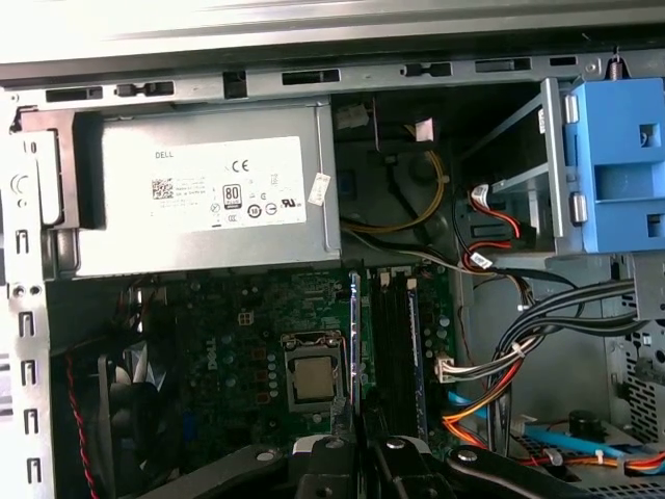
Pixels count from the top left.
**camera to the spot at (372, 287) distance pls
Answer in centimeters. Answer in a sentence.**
As far as I can tell, the spot at (372, 287) is 33.9 cm from the camera.

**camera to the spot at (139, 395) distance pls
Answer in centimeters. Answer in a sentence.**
As far as I can tell, the spot at (139, 395) is 23.9 cm from the camera.

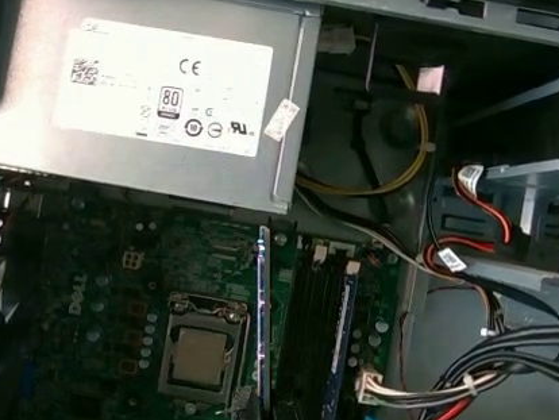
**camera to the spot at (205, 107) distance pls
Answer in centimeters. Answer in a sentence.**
As far as I can tell, the spot at (205, 107) is 20.1 cm from the camera.

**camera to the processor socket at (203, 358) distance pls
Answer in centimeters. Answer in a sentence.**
As far as I can tell, the processor socket at (203, 358) is 33.5 cm from the camera.

